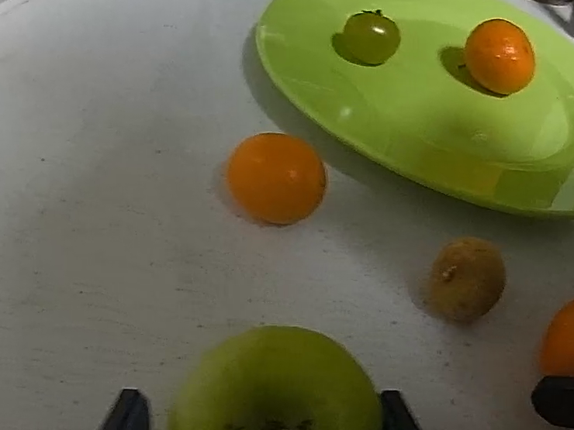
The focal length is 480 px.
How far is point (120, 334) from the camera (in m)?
0.15
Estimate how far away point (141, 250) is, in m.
0.17
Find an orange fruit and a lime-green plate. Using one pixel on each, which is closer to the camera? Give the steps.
Orange fruit: at (274, 173), depth ≈ 15.6 cm
Lime-green plate: at (559, 149), depth ≈ 20.0 cm
Compare the depths: 15.6 < 20.0
Answer: orange fruit
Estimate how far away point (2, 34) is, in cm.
26.2
